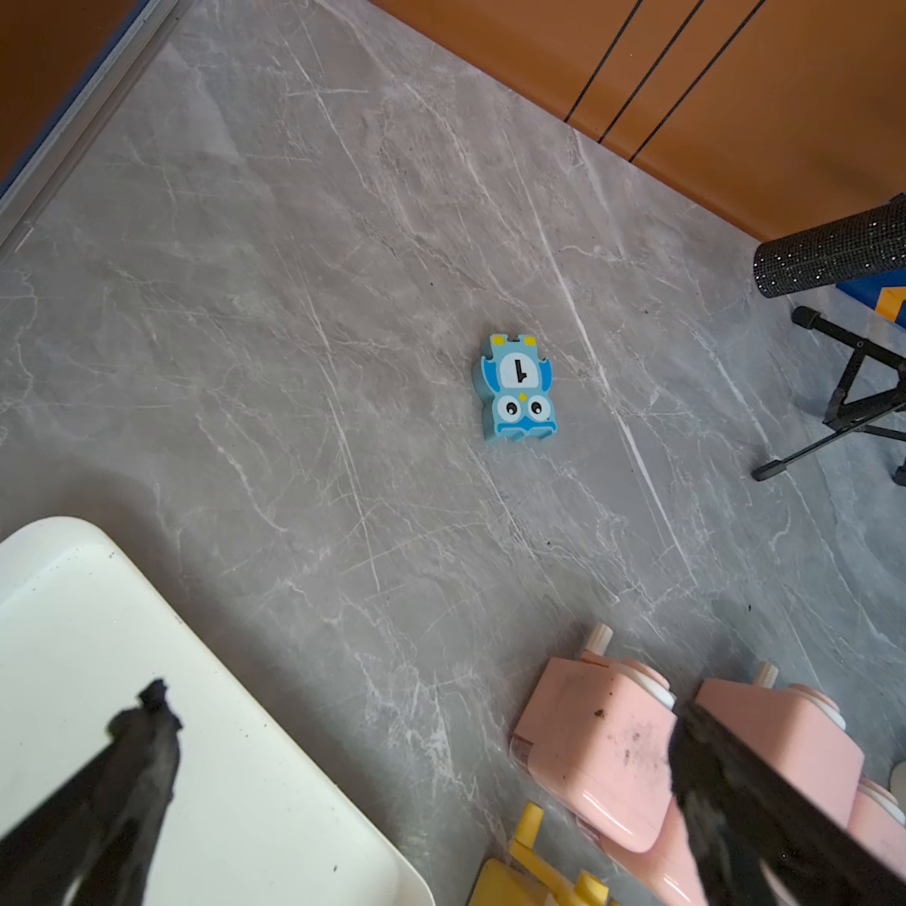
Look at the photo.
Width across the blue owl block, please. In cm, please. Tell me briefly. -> Maybe 5.4 cm.
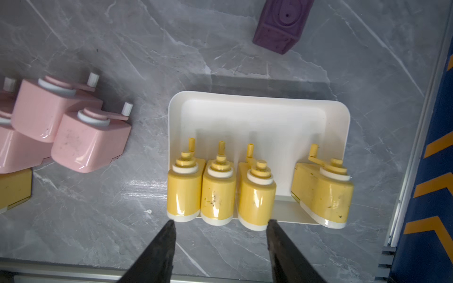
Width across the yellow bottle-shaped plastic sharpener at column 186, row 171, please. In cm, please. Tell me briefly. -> Maybe 4.3 cm.
